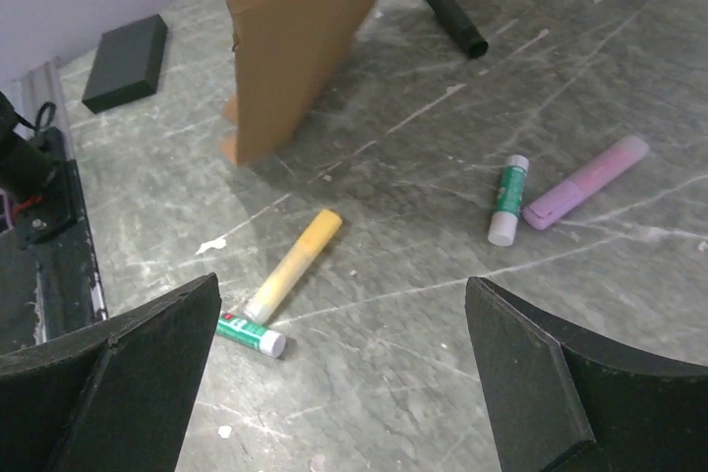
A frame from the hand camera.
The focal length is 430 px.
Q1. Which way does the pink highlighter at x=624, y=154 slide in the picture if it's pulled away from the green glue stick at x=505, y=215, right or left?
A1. right

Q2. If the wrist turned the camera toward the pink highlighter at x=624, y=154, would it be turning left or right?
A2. right

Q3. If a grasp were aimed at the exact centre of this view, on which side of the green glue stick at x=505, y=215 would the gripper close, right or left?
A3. left

